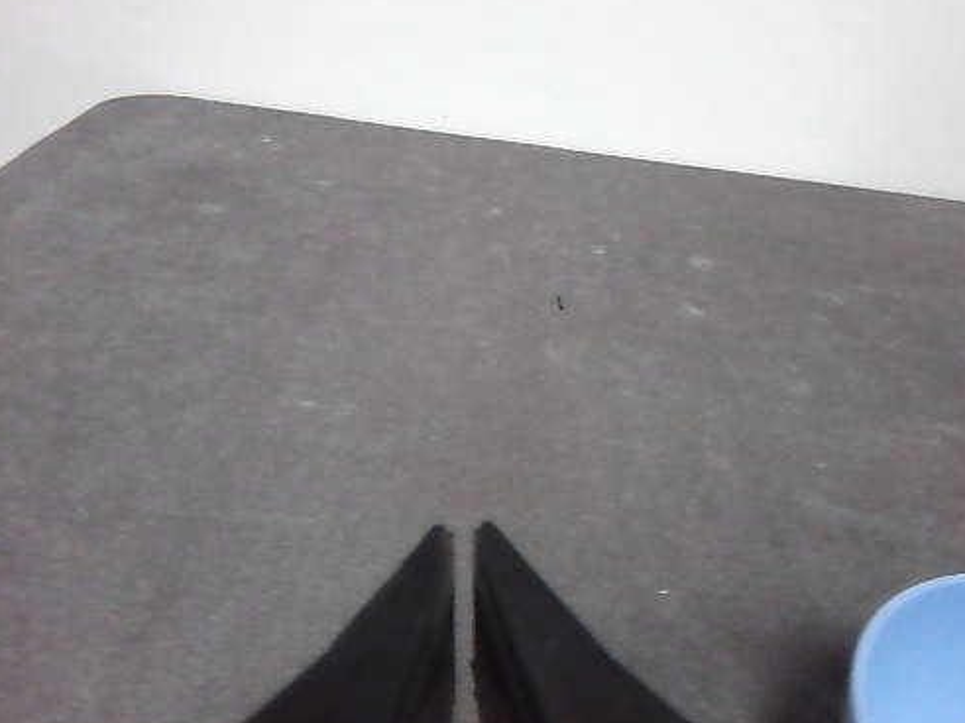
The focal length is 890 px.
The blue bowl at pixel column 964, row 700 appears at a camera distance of 0.256 metres.
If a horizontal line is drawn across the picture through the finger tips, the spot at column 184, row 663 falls below it.
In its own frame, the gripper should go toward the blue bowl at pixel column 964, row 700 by 0.141 metres to the right and 0.116 metres down.
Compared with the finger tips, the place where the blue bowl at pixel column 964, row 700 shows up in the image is lower.
